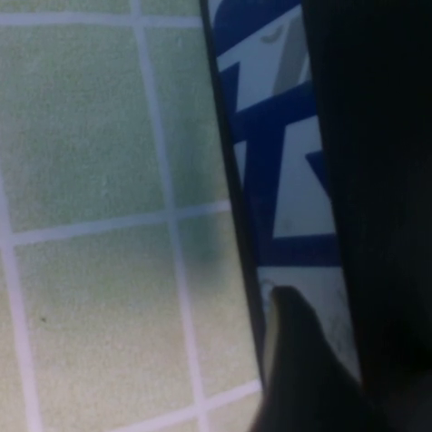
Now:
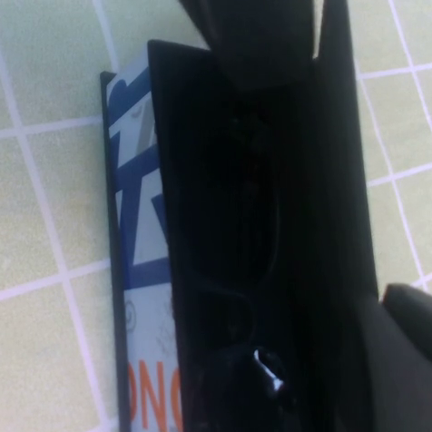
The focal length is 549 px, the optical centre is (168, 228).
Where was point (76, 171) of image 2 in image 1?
[198, 84]
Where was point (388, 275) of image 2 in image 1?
out of view
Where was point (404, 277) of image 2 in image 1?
out of view
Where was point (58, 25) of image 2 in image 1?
out of view
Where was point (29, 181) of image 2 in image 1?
[142, 87]
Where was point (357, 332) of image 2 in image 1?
on the gripper
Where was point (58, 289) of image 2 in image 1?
[162, 230]
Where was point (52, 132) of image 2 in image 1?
[174, 30]
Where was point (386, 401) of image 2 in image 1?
on the gripper
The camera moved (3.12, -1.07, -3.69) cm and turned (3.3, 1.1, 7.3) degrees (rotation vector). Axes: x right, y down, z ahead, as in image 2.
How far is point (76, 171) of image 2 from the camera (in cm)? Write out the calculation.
In image 1: (198, 84)
Lens distortion: small
Corrected for the turn = (198, 84) rotated by (-3.3, -1.1, -7.3) degrees = (171, 115)
Shift in x = 171 - 76 = 95 px
Pixels from centre = 171 - 168 = 3 px
Depth = (focal length × move right - pixels from centre × move ahead) / shift = (549 × 3.12 - 3 × (-3.69)) / 95 = (1712.88 - (-11.07)) / 95 = 1723.95 / 95 = 18.1 cm
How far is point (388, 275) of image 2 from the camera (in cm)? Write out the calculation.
In image 1: out of view, so can't triangulate
Estimated depth ≈ 23.2 cm
